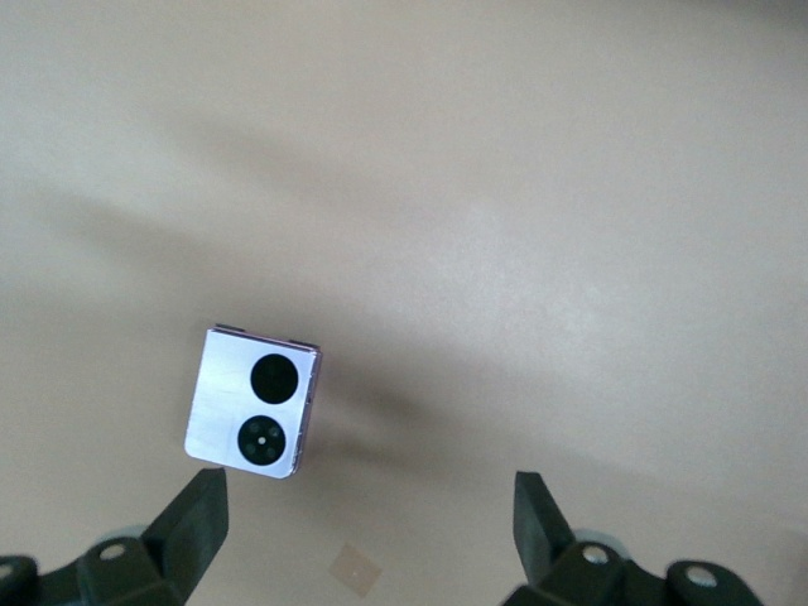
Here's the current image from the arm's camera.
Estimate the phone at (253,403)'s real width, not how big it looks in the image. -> 76 mm
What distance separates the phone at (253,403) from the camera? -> 313 mm
